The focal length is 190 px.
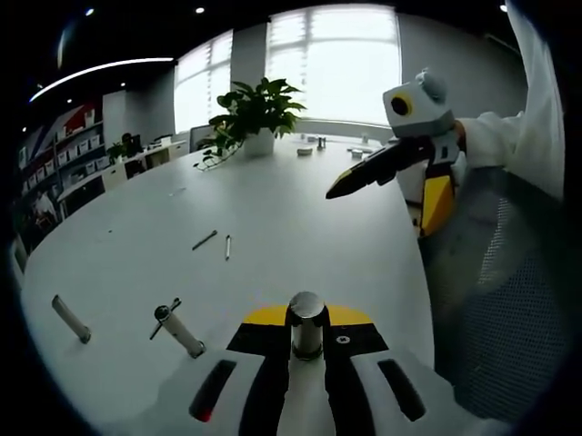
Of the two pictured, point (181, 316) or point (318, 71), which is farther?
point (318, 71)

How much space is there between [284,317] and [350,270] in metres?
0.143

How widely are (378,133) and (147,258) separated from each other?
7.866 feet

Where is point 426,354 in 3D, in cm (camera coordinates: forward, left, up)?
(11.7, -11.2, -12.2)

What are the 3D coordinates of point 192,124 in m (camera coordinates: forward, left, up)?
(2.919, 2.146, 1.867)

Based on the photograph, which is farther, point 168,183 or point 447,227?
point 168,183

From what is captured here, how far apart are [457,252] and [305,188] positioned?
34.7 centimetres

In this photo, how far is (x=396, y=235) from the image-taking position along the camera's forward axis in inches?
11.24

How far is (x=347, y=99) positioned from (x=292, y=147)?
156.8 cm

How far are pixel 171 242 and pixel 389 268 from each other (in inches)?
12.77

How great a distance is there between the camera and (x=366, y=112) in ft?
6.500

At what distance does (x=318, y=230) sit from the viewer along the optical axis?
297mm

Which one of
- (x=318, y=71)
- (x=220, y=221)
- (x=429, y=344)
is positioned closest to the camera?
(x=429, y=344)

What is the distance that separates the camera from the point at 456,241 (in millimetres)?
198

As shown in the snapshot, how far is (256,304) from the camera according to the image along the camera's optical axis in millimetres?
176

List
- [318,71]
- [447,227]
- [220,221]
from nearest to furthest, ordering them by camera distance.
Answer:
[447,227], [220,221], [318,71]

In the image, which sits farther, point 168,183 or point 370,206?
point 168,183

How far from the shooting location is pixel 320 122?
2.173 m

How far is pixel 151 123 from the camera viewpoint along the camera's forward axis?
3252 millimetres

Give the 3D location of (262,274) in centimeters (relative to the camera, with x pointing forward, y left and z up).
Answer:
(21.4, 4.8, -6.2)

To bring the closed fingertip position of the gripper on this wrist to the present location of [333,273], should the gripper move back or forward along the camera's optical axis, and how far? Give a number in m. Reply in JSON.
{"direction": "forward", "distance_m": 0.101}

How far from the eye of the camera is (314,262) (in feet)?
0.764

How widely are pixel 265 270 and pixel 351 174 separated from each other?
15.8 cm

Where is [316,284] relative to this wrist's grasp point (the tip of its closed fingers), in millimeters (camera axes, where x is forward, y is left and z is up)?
(87, -10, -11)

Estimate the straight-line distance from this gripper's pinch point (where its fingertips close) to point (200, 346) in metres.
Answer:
0.103

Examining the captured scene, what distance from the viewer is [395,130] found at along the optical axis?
0.200 m

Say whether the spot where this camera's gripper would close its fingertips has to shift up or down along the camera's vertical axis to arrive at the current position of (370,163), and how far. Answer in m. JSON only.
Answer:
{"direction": "up", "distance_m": 0.130}
